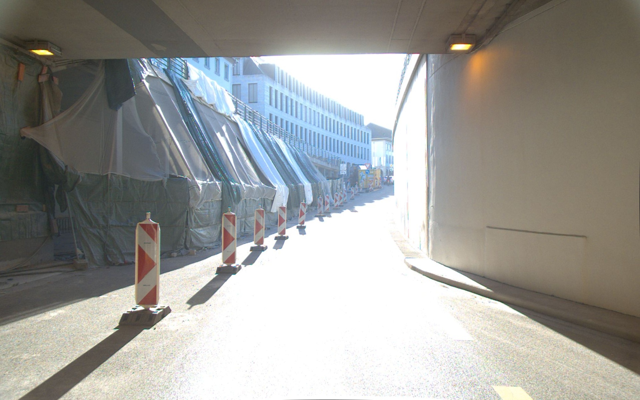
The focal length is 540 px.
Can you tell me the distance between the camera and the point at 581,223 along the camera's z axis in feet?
25.6

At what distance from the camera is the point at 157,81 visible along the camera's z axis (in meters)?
17.2

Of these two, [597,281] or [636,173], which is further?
[597,281]

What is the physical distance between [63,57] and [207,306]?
6.99 meters

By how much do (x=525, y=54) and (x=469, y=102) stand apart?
72.1 inches

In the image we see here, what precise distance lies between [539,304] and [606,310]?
0.89 metres

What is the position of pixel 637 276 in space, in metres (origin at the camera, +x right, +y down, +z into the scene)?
(3.99, 0.97, 6.88)

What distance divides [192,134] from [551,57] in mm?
12189

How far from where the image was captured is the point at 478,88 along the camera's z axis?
10.3 metres

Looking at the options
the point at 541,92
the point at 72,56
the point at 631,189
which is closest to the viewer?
the point at 631,189

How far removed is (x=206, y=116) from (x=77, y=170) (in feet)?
31.5

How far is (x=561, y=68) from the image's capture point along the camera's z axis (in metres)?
8.15

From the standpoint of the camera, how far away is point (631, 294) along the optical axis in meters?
6.97

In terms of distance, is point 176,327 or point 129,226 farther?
point 129,226

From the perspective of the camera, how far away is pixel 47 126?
11784 mm

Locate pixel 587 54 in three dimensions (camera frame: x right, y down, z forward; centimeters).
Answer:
(372, -192, 764)

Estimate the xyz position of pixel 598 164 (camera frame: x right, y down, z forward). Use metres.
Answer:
(3.80, -0.43, 7.49)

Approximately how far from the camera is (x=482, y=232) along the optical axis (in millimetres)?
10222

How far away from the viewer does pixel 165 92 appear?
1701 centimetres

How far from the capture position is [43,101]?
470 inches

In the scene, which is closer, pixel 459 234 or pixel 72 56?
pixel 459 234

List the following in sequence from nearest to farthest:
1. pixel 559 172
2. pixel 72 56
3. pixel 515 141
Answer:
1. pixel 559 172
2. pixel 515 141
3. pixel 72 56

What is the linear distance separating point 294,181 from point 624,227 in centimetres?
2781
